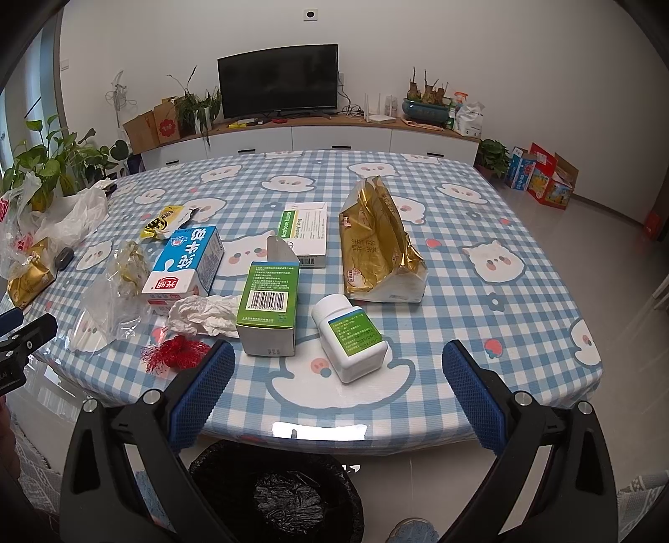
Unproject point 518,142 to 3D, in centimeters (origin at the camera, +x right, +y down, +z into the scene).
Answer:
(137.3, -100.9, 146.3)

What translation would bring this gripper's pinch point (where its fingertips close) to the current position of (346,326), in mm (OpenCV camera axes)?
(3, 6, 69)

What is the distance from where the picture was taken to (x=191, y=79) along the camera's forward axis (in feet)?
3.707

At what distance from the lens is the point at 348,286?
26.2cm

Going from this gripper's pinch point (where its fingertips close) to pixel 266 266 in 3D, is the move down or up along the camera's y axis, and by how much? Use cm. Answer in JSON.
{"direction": "up", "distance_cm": 4.2}

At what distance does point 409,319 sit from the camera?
0.832 feet

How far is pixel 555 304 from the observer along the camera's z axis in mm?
264

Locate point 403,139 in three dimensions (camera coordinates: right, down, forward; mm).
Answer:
(360, -769, 1328)

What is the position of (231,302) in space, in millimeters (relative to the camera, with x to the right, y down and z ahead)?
(-112, 31, 247)

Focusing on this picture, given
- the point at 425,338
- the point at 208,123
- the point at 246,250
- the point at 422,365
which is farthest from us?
the point at 208,123

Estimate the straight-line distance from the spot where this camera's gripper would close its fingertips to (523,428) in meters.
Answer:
0.095

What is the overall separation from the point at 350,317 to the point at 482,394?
5.58 inches

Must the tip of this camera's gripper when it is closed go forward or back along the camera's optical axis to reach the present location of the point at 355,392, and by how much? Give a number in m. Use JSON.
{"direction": "forward", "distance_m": 0.070}

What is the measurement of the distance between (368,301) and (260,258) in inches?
5.69

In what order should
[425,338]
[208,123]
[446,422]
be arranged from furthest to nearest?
[208,123]
[425,338]
[446,422]

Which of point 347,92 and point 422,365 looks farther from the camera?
point 347,92

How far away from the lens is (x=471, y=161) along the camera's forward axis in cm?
139.8

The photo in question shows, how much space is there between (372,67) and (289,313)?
63.52 inches

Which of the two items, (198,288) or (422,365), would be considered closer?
(422,365)

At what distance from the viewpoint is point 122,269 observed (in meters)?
0.213

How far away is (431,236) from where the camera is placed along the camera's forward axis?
13.89 inches

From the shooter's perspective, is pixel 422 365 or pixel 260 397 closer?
pixel 260 397

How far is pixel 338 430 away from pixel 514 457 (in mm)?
164

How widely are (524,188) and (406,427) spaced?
216.9 cm

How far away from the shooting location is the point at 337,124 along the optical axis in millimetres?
1276

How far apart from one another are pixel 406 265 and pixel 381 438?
0.496ft

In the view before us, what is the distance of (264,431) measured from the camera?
17.2cm
